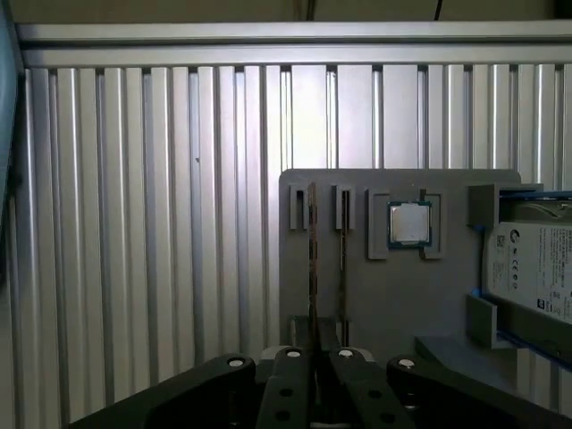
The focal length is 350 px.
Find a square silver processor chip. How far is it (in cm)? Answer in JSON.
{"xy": [409, 218], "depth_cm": 28.5}
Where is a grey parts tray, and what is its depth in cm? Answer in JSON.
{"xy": [406, 295], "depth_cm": 29.9}
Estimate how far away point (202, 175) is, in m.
0.302
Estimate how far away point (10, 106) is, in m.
0.271
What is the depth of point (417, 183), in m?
0.295
